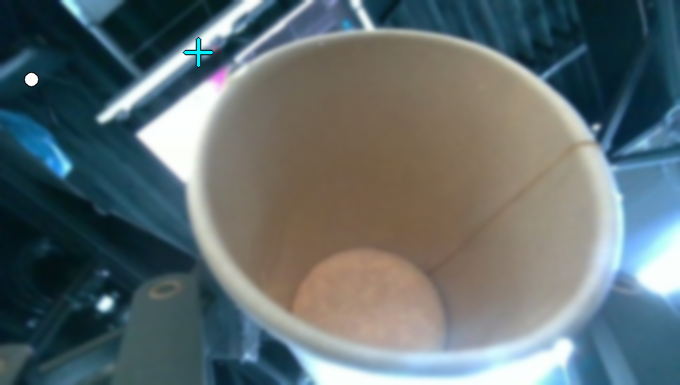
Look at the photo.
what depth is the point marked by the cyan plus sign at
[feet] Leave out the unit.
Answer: 5.0
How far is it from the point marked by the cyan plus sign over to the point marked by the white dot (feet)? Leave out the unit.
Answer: 2.4
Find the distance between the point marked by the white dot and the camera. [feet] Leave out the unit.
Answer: 4.9
